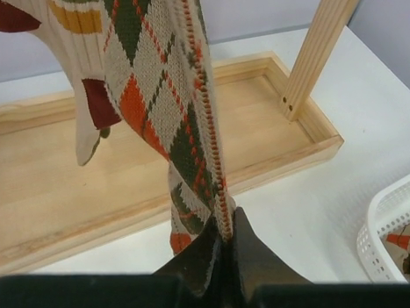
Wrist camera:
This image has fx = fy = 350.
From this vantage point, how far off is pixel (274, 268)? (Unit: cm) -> 8.1 centimeters
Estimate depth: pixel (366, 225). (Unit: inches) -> 17.0 inches
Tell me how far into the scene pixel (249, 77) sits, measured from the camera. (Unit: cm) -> 67.5 centimeters
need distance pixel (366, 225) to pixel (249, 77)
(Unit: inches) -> 14.4 inches
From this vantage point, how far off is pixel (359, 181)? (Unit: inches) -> 22.5 inches
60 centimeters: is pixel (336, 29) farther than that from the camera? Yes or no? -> No
